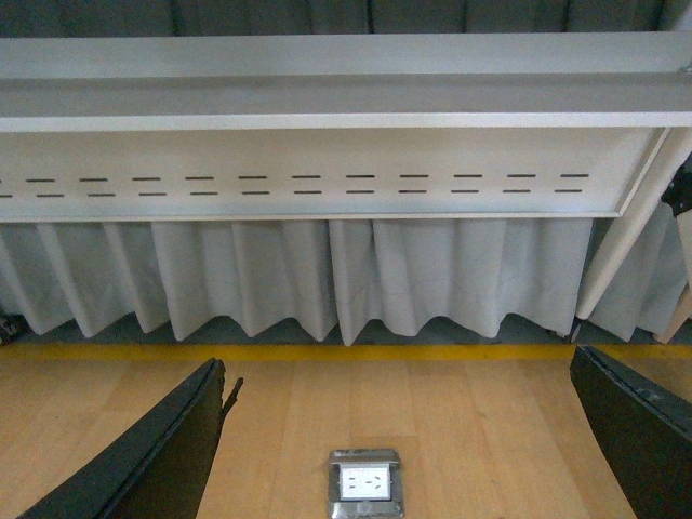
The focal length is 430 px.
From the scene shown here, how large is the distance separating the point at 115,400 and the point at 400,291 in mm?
612

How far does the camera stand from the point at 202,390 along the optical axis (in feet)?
0.284

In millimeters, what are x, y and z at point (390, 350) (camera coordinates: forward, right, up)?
(935, 96, -187)

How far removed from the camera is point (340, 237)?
2.607ft

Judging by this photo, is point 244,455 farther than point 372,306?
No

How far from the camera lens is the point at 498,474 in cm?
70.4

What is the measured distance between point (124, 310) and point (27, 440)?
1.000 feet

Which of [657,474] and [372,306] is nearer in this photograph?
[657,474]

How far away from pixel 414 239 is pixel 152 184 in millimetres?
487

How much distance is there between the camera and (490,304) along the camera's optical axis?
85.3 centimetres

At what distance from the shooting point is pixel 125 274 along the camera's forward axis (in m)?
0.881

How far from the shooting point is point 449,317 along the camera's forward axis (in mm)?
931

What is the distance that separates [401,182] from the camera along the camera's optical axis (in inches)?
29.06

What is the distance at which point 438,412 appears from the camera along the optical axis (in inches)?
31.73

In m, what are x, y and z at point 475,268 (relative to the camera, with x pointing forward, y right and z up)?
(0.862, 0.257, -0.008)

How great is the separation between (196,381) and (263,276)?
808 millimetres

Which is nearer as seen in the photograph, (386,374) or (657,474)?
(657,474)

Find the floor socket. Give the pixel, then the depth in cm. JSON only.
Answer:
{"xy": [366, 482], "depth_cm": 69.3}
